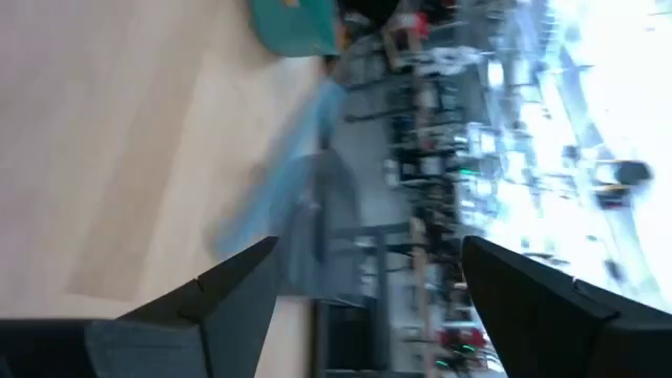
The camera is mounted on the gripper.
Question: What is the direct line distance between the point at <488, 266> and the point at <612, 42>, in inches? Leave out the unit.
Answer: 175.6

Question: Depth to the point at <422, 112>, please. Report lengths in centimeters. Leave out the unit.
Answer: 423.4

